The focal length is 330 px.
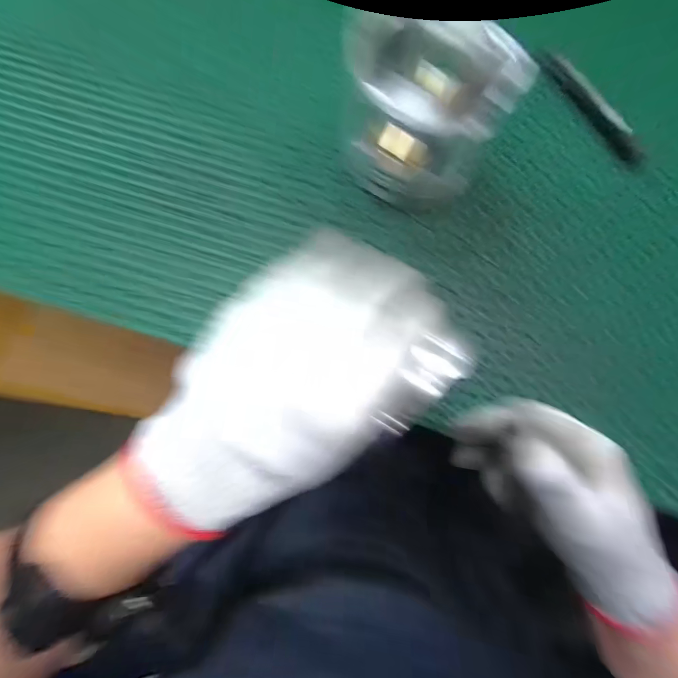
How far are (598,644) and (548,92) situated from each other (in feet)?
1.508

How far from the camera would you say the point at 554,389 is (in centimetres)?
27.9

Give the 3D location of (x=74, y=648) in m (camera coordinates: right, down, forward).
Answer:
(-0.132, 0.155, 0.167)

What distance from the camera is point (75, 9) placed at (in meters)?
0.479

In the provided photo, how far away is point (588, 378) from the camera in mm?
280

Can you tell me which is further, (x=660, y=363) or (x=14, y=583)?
(x=660, y=363)

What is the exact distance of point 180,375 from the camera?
0.143m

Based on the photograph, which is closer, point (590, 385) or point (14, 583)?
point (14, 583)

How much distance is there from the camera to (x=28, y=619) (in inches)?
6.07

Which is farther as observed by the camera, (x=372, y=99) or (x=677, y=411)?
(x=677, y=411)

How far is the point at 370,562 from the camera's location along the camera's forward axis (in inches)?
11.23

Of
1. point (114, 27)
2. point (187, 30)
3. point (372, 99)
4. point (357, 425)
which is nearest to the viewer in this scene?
point (357, 425)

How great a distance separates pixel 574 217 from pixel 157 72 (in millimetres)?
716

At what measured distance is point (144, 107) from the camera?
348 mm

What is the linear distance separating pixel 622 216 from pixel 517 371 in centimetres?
18.4

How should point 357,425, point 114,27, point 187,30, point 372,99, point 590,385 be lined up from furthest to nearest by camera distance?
point 187,30, point 114,27, point 590,385, point 372,99, point 357,425

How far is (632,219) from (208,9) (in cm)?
75.8

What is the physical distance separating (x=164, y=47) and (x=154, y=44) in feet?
0.061

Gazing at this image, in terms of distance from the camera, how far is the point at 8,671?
0.148 metres

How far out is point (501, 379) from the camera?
0.279 m

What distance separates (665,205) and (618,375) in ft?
0.573

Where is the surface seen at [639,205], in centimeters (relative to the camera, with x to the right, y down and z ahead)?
(28.2, -12.6, 31.3)

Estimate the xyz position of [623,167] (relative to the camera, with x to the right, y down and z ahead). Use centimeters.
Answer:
(27.1, -16.4, 31.7)
